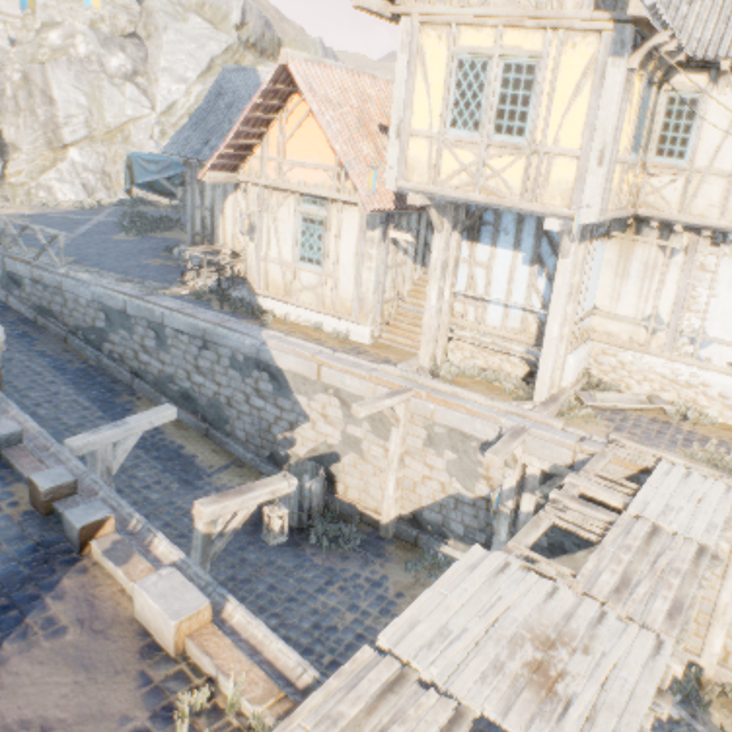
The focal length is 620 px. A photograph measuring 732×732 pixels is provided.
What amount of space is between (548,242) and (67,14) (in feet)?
138

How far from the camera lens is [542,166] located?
32.5ft

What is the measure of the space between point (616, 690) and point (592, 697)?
0.27 m

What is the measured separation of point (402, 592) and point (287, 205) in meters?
9.49

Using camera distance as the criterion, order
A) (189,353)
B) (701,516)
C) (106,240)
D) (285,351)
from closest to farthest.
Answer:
(701,516) → (285,351) → (189,353) → (106,240)

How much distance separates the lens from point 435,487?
42.3 feet

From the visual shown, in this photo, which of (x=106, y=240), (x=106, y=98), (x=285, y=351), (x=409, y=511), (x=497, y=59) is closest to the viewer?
(x=497, y=59)

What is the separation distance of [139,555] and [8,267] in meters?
15.5

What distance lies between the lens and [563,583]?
727 centimetres

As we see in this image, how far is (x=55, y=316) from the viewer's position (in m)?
19.3

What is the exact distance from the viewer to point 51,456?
31.6 ft

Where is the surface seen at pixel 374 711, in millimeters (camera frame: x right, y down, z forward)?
(117, 2928, 5566)

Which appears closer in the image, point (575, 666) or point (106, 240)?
point (575, 666)

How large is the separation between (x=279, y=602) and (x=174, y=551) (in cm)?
464

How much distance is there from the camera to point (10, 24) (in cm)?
4115

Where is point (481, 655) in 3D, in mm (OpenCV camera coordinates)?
(1169, 2805, 6195)

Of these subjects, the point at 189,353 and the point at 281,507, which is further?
the point at 189,353

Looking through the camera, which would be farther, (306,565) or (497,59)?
(306,565)

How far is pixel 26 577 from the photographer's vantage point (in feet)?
24.1

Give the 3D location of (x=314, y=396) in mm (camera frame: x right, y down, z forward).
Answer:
(-1057, 620, 14191)

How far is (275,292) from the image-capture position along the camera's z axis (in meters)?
16.8

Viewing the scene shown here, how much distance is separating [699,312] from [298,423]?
9.16 m

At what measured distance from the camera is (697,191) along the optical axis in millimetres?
11237
